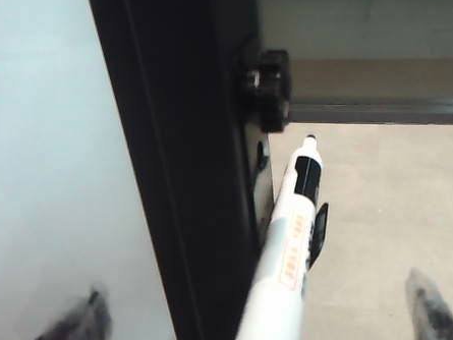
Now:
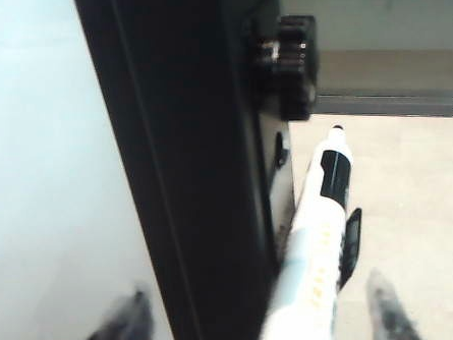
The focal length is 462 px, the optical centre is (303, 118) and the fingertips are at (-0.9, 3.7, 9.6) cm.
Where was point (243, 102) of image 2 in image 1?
[232, 118]
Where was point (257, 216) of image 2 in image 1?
[243, 209]
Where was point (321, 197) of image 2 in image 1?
[295, 195]
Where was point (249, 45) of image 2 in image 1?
[237, 74]
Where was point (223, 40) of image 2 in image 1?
[218, 72]
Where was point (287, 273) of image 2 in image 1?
[267, 253]
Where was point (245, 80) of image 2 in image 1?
[234, 101]
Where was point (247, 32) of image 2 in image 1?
[236, 64]
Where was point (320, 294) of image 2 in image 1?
[293, 268]
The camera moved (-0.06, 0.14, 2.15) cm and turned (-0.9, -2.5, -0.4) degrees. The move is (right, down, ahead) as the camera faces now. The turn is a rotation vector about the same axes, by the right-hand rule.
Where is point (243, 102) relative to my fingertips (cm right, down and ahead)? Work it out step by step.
Match in image 1: (232, 118)
Lens distortion: small
Corrected for the turn = (232, 118) rotated by (0.9, 2.5, 0.4) degrees = (253, 110)
Shift in x = 253 − 243 = 10 px
Pixels from centre = 253 − 303 = -50 px
Depth = (focal length × move right − pixels from centre × move ahead) / shift = (462 × (-0.06) − (-50) × 2.15) / 10 = (-27.72 − (-107.5)) / 10 = 79.78 / 10 = 8.0 cm
Right of the camera = (x − centre x) × depth / focal length = (243 − 303) × 8.0 / 462 = -1.0 cm
Down from the camera = (y − centre y) × depth / focal length = (102 − 118) × 8.0 / 462 = -0.3 cm
Offset = (right, down, depth) − fingertips = (-1.0, -0.3, 8.0) − (-0.9, 3.7, 9.6) = (-0.1, -4.0, -1.6) cm
Between the fingers? no
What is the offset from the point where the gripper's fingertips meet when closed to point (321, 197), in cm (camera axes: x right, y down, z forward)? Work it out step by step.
Match in image 1: (295, 195)
Lens distortion: small
Corrected for the turn = (295, 195) rotated by (0.9, 2.5, 0.4) degrees = (315, 188)
Shift in y = 188 − 197 = -9 px, too small to triangulate
Estimated depth ≈ 12.6 cm
Right of the camera = (x − centre x) × depth / focal length = (321 − 303) × 12.6 / 462 = 0.5 cm
Down from the camera = (y − centre y) × depth / focal length = (197 − 118) × 12.6 / 462 = 2.2 cm
Offset = (right, down, depth) − fingertips = (0.5, 2.2, 12.6) − (-0.9, 3.7, 9.6) = (1.4, -1.5, 3.0) cm
Between the fingers? no
